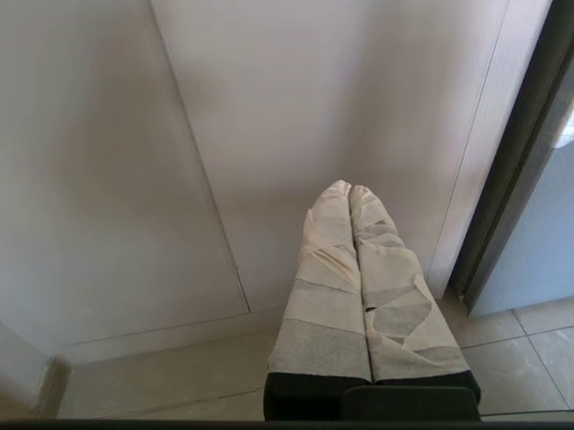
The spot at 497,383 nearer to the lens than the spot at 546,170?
No

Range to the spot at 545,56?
56cm

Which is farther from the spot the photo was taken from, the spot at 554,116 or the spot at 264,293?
The spot at 264,293

